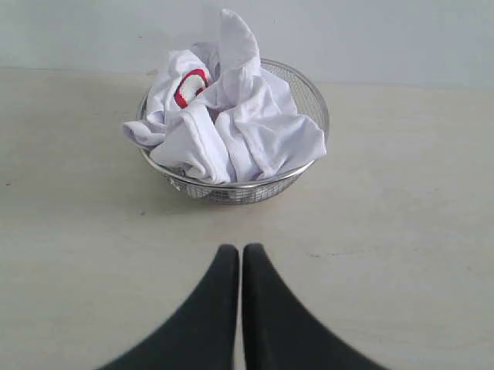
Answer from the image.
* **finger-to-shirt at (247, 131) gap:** 0.237 meters
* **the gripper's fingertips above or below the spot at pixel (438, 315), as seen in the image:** above
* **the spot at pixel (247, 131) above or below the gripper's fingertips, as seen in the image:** above
